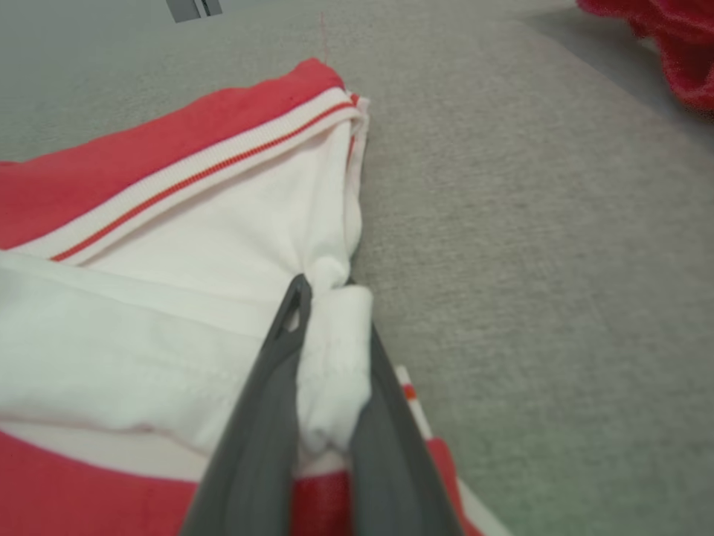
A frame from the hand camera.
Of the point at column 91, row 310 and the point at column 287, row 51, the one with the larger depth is the point at column 287, row 51.
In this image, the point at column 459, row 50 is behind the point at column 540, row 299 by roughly 70 mm.
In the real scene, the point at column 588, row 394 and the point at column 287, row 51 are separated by 192 mm, point to point.
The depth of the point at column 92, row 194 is 121 mm.
